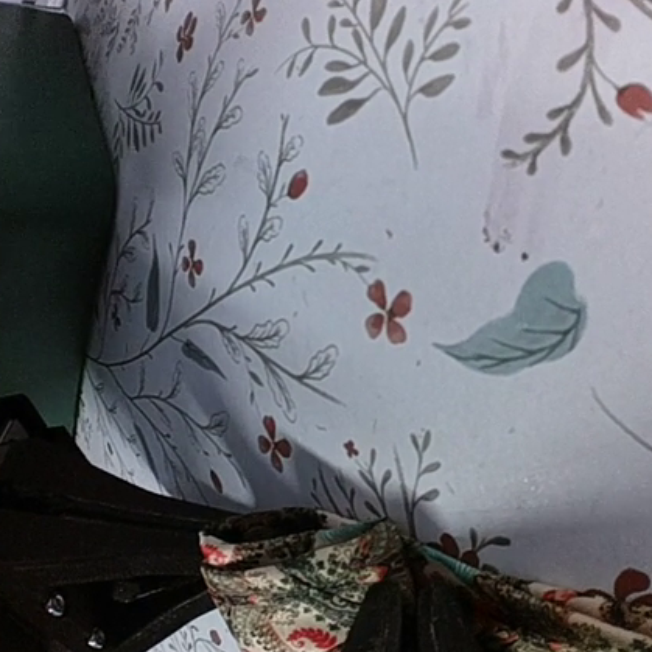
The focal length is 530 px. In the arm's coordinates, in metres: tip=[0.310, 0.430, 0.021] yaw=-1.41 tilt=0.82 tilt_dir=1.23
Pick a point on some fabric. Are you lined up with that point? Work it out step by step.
Fabric: pixel (291, 574)
Spot straight below the gripper: (409, 600)
Gap right in the picture ≈ -0.019 m
Gap up in the picture ≈ 0.004 m
Picture right, in the arm's axes = (cos(yaw), sin(yaw)) = (cos(-1.41), sin(-1.41)) = (0.160, -0.987)
Picture up, in the arm's axes = (-sin(yaw), cos(yaw)) = (0.987, 0.160)
Move = gap right * picture right + gap up * picture up = -0.019 * (0.160, -0.987) + 0.004 * (0.987, 0.160) = (0.001, 0.019) m
Goal = tip + move = (0.310, 0.430) + (0.001, 0.019) = (0.311, 0.449) m
Distance to move = sqrt(0.001^2 + 0.019^2) = 0.019 m
Lined up (within 0.02 m)? 0.019 < 0.02, so yes
